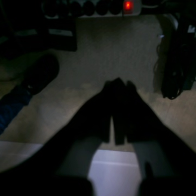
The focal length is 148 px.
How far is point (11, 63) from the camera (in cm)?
72.0
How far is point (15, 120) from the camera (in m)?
0.972
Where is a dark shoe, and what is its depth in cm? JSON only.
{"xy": [41, 71], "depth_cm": 63.6}
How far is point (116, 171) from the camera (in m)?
0.970
